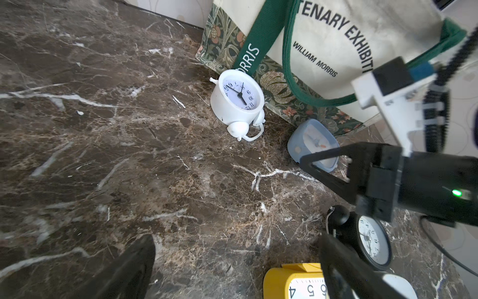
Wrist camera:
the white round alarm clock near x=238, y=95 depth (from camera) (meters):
0.286
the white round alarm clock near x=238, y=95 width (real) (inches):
3.5
